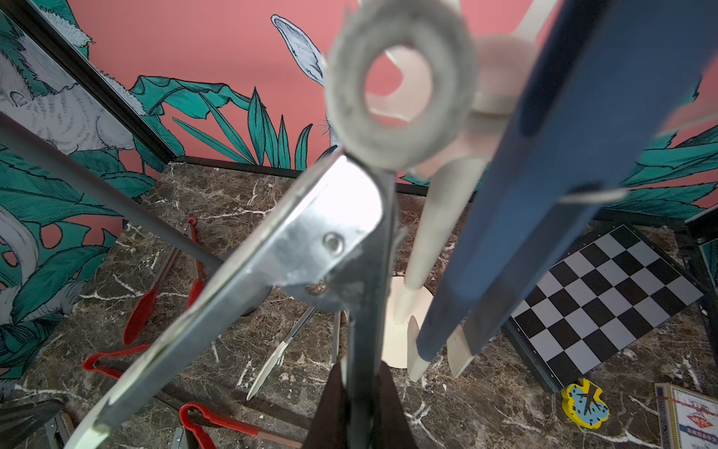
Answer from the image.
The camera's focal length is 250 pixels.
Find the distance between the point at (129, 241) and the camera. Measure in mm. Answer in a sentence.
Measured from the camera, the point at (129, 241) is 578 millimeters away.
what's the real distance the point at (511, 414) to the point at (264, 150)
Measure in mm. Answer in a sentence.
The segment joining the point at (511, 414) and the point at (264, 150) has a length of 664 millimeters.
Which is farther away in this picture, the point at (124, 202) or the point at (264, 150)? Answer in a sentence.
Looking at the point at (124, 202) and the point at (264, 150), the one further back is the point at (264, 150).
